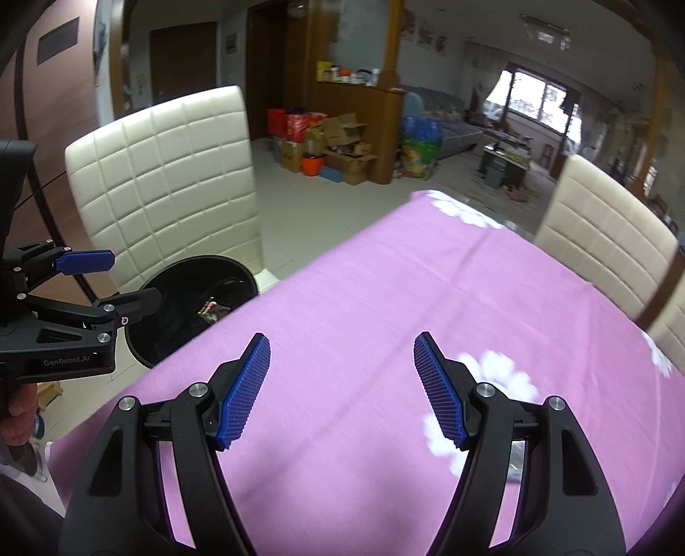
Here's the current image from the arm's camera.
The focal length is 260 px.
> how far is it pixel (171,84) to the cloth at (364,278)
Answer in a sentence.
The straight-line distance between pixel (171,84) and the cloth at (364,278) is 4092 mm.
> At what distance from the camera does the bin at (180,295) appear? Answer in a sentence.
The bin at (180,295) appears at a camera distance of 409 mm.
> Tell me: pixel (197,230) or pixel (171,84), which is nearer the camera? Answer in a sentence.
Between pixel (171,84) and pixel (197,230), the nearer to the camera turns out to be pixel (197,230).
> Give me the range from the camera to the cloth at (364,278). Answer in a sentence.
From where the picture was taken, the cloth at (364,278) is about 310 mm away.
